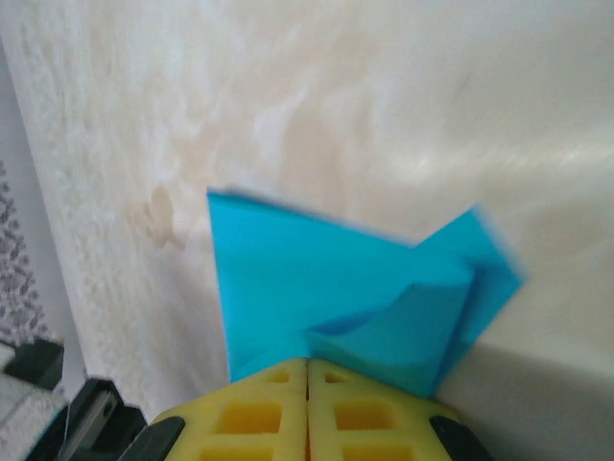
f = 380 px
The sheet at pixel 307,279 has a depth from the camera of 8.8 cm.
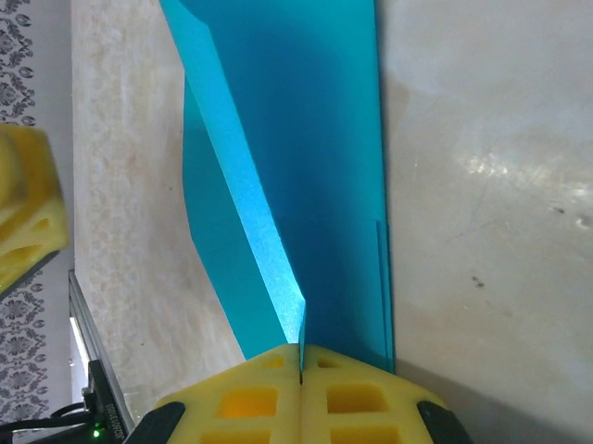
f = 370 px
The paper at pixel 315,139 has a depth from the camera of 8.7 cm.
